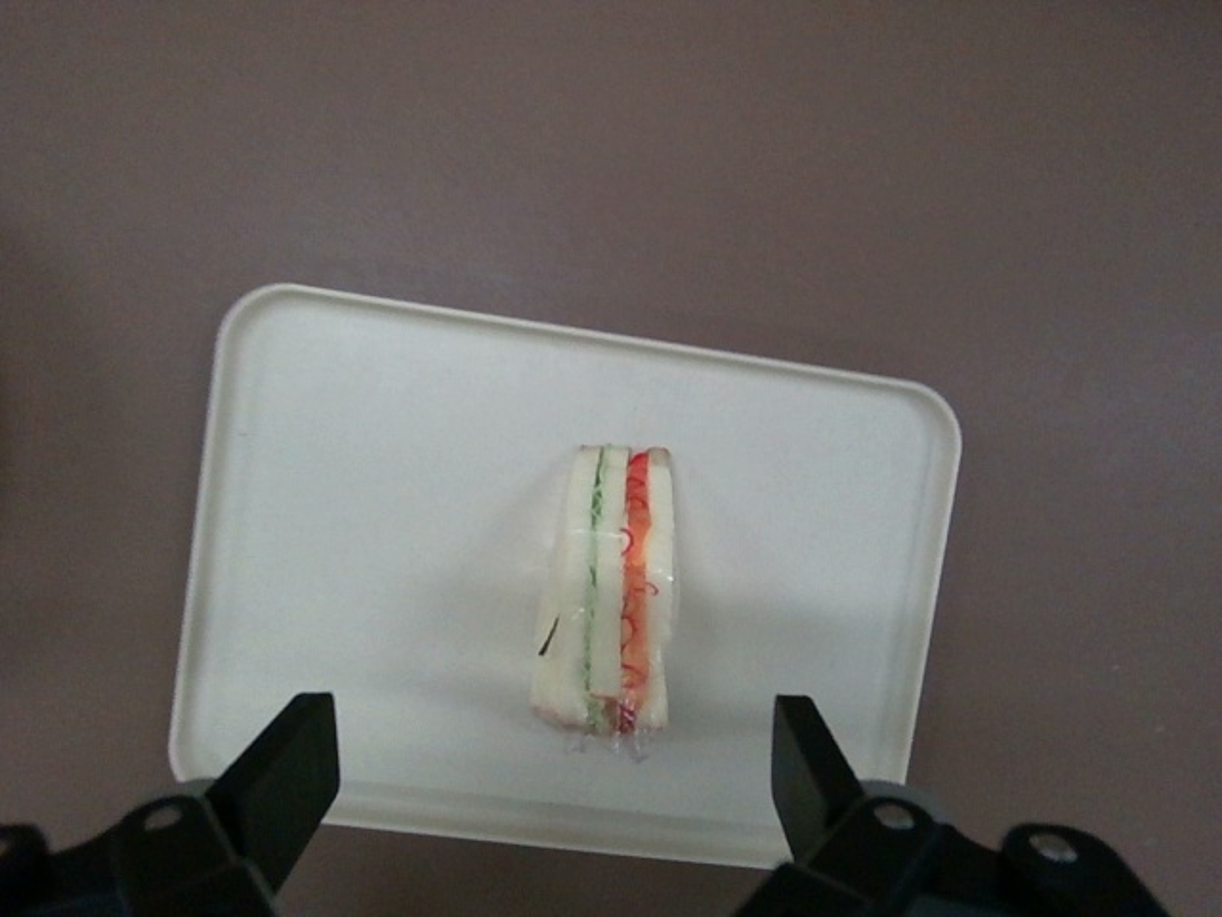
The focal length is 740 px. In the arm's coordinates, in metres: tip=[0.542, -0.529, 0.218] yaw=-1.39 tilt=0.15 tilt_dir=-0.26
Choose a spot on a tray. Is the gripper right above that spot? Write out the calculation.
Tray: at (346, 497)
Where the gripper would land: (562, 576)
Offset right in the picture ≈ -0.108 m
Offset up in the picture ≈ 0.033 m
Picture right, in the arm's axes = (cos(yaw), sin(yaw)) = (cos(-1.39), sin(-1.39)) = (0.180, -0.984)
Picture up, in the arm's axes = (-sin(yaw), cos(yaw)) = (0.984, 0.180)
Move = offset right · picture right + offset up · picture up = -0.108 · (0.180, -0.984) + 0.033 · (0.984, 0.180) = (0.013, 0.112) m
New position = tip + move = (0.542, -0.529) + (0.013, 0.112) = (0.555, -0.417) m
Length of the move = √(0.013² + 0.112²) = 0.113 m
Lined up (within 0.02 m)? 0.113 ≥ 0.02, so no
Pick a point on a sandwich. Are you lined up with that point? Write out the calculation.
Sandwich: at (608, 595)
Where the gripper would land: (562, 576)
Offset right in the picture ≈ 0.020 m
Offset up in the picture ≈ -0.008 m
Picture right, in the arm's axes = (cos(yaw), sin(yaw)) = (cos(-1.39), sin(-1.39)) = (0.180, -0.984)
Picture up, in the arm's axes = (-sin(yaw), cos(yaw)) = (0.984, 0.180)
Move = offset right · picture right + offset up · picture up = 0.020 · (0.180, -0.984) + (-0.008) · (0.984, 0.180) = (-0.004, -0.021) m
New position = tip + move = (0.542, -0.529) + (-0.004, -0.021) = (0.538, -0.550) m
Length of the move = √((-0.004)² + (-0.021)²) = 0.021 m
Lined up (within 0.02 m)? 0.021 ≥ 0.02, so no
